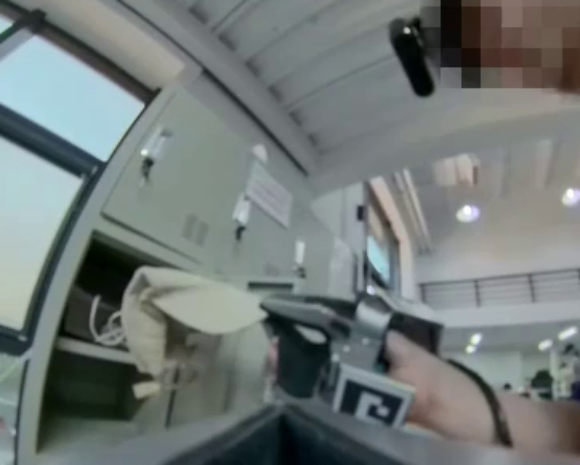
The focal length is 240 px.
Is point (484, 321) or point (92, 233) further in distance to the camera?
point (484, 321)

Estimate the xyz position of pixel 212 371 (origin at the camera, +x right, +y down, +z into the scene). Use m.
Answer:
(-0.150, 0.262, 0.396)

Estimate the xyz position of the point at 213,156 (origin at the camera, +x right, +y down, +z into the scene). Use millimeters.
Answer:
(-207, -217, 661)

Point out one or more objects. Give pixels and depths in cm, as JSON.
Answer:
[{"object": "cap", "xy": [188, 318], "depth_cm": 23.8}]

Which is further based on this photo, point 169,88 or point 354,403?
point 169,88

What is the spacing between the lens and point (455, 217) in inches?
213.42

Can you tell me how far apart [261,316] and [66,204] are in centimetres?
114.4

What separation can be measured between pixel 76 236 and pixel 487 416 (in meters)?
0.596

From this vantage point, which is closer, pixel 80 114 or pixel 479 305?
pixel 80 114

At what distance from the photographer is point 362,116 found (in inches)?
68.34

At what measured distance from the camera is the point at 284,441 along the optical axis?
0.265 ft

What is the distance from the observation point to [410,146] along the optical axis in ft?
5.181

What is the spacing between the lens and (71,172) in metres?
0.883

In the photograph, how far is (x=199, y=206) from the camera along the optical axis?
58.5cm

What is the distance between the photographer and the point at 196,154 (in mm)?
611

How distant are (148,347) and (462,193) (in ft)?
19.856

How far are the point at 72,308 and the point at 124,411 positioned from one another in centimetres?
41.2

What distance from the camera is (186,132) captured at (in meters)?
0.601
